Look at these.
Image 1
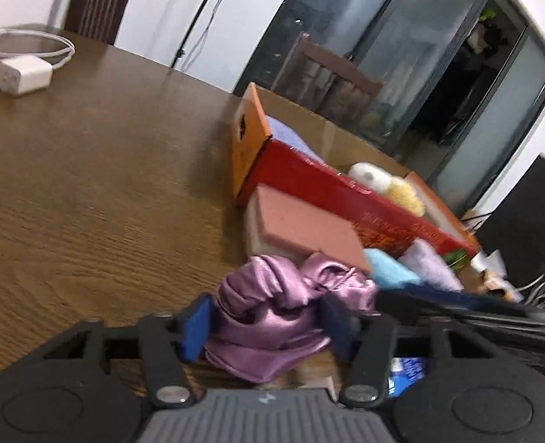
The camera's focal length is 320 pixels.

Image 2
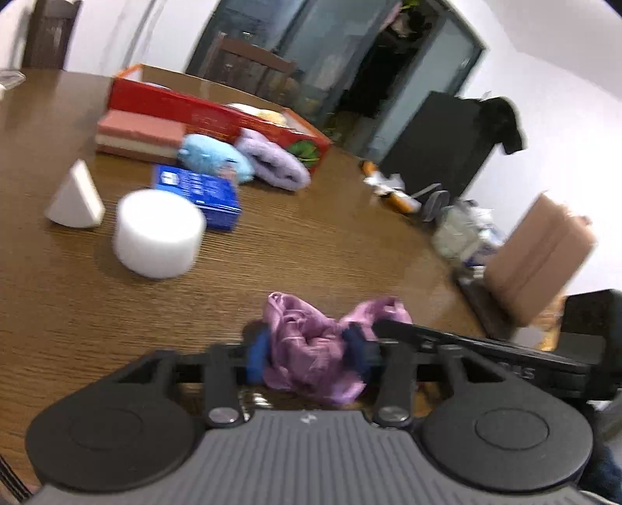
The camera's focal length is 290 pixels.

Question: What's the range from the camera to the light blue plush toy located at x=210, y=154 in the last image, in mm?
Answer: 264 millimetres

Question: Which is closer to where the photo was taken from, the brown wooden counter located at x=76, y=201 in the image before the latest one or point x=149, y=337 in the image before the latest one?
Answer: point x=149, y=337 in the image before the latest one

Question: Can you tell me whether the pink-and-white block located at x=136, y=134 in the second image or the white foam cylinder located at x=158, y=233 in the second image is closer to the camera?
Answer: the white foam cylinder

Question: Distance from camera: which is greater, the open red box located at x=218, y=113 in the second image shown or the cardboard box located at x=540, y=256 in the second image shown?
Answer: the cardboard box

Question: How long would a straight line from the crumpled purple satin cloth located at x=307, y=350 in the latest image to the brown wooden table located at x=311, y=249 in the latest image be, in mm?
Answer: 163 millimetres

